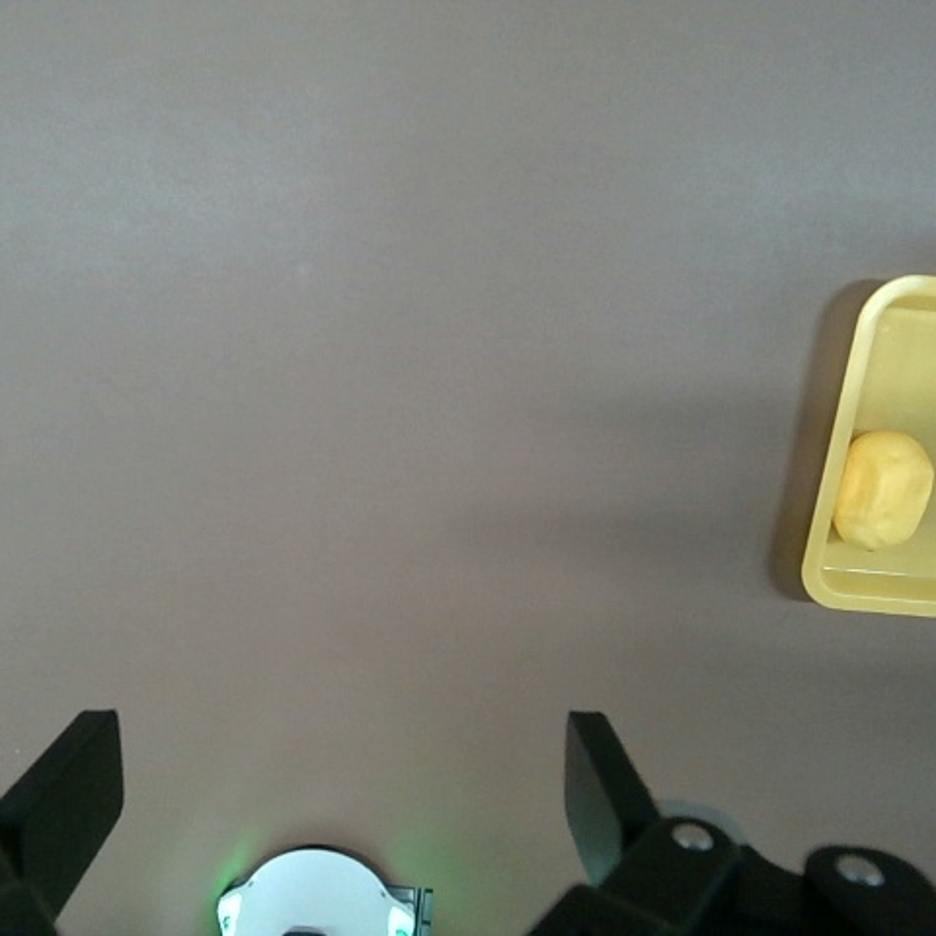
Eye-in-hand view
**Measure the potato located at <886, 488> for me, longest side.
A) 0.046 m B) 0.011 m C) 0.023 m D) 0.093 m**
D)

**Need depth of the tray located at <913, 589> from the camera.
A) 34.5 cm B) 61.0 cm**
B)

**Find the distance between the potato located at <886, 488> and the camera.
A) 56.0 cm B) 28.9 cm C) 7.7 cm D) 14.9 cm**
A)

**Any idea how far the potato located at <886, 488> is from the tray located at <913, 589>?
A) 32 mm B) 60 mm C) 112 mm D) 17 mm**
C)

